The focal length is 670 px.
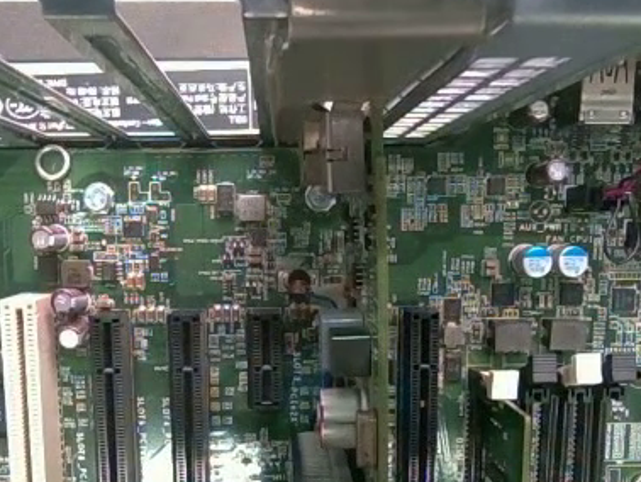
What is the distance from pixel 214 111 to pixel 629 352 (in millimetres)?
123

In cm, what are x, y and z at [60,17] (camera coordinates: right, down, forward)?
(-2.7, -2.3, 7.1)

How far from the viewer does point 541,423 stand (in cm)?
18.2

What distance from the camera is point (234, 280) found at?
0.178 meters

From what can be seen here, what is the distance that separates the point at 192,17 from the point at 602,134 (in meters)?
0.112

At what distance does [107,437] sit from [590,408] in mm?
131

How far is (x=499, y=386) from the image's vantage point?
6.46 inches

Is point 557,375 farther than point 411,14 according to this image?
Yes

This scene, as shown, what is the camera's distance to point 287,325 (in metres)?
0.179

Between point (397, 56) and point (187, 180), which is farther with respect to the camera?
point (187, 180)

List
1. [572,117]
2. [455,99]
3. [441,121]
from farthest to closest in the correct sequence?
1. [572,117]
2. [441,121]
3. [455,99]

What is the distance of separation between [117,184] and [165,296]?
0.032 meters

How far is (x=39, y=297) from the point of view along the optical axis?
165 mm

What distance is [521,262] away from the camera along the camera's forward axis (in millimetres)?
176

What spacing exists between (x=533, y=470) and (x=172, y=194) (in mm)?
125

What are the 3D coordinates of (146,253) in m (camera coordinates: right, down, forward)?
(-0.046, 0.003, 0.176)

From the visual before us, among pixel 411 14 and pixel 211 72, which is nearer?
pixel 411 14

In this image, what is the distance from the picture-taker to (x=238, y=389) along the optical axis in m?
0.178

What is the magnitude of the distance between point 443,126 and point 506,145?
3.9 centimetres

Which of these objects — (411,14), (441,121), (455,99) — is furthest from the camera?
(441,121)

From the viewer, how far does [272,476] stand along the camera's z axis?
17.9cm

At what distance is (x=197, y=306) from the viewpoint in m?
0.177

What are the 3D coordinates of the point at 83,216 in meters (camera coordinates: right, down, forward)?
(-0.062, -0.006, 0.175)
